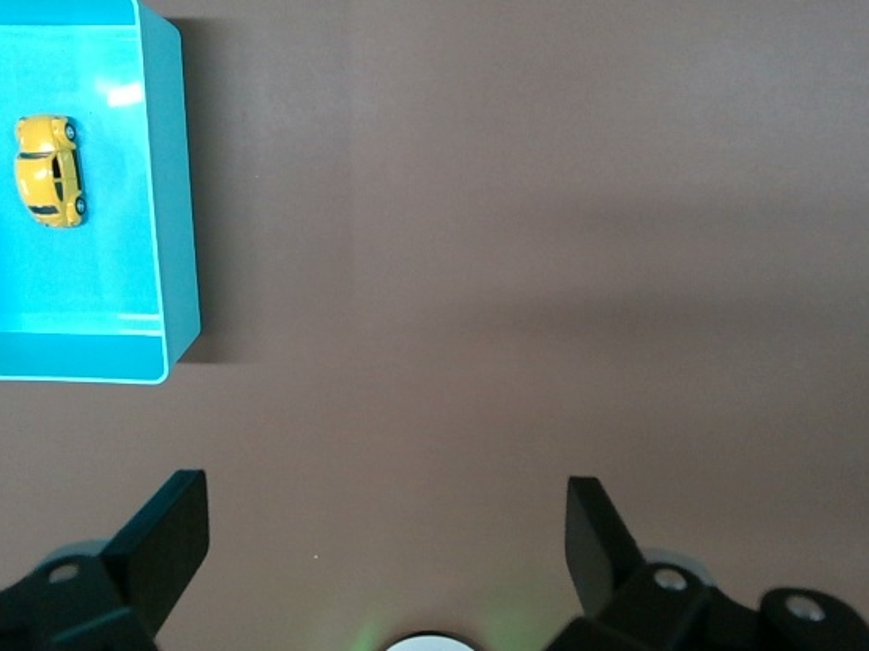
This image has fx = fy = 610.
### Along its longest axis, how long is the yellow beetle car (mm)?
104 millimeters.

